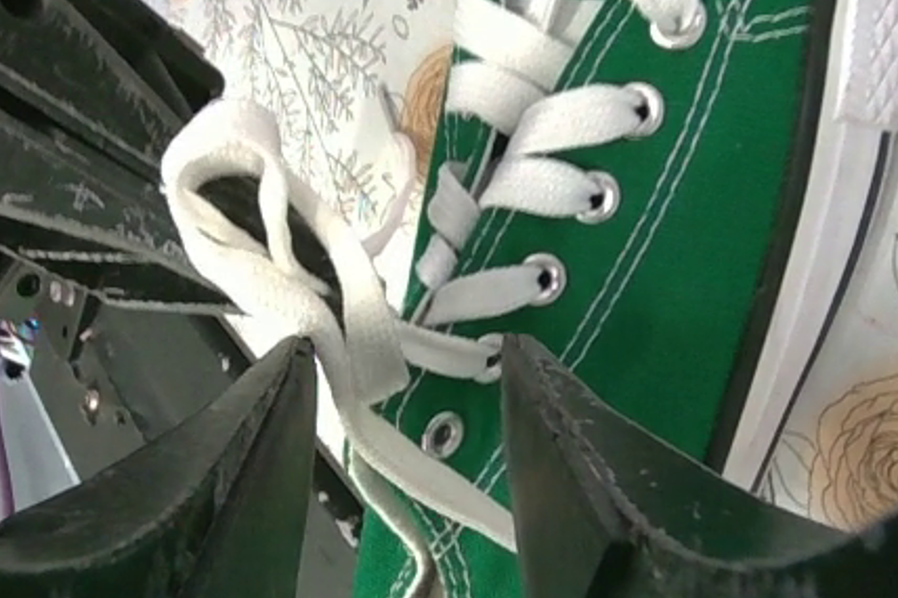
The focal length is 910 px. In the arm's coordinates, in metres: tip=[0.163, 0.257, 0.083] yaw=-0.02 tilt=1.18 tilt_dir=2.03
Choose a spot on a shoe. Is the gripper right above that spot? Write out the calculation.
Shoe: pixel (678, 84)
Going straight down, the gripper lands at: (674, 344)
Gap right in the image ~ 0.026 m
Gap up in the image ~ 0.047 m
Image right, in the arm's axes = (cos(yaw), sin(yaw)) = (cos(-0.02), sin(-0.02)) = (1.000, -0.020)
Image up, in the arm's axes = (-sin(yaw), cos(yaw)) = (0.020, 1.000)
Move = gap right * image right + gap up * image up = 0.026 * (1.000, -0.020) + 0.047 * (0.020, 1.000) = (0.027, 0.046) m
New position = tip + move = (0.163, 0.257) + (0.027, 0.046) = (0.190, 0.303) m
Length of the move = sqrt(0.027**2 + 0.046**2) = 0.053 m
Lined up (within 0.02 m)? 0.053 >= 0.02, so no
